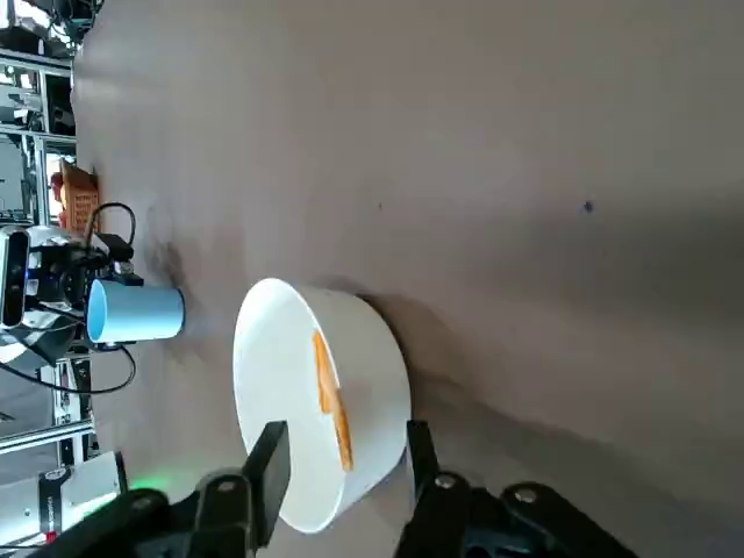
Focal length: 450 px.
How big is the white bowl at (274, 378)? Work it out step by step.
Real size ≈ 9.6 cm
Opposite edges: (306, 286), (339, 514)
Apparent size = √((339 − 306)² + (514 − 286)²) = 230 px
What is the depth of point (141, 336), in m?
0.496
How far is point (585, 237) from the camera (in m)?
0.140
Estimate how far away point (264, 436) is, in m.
0.138
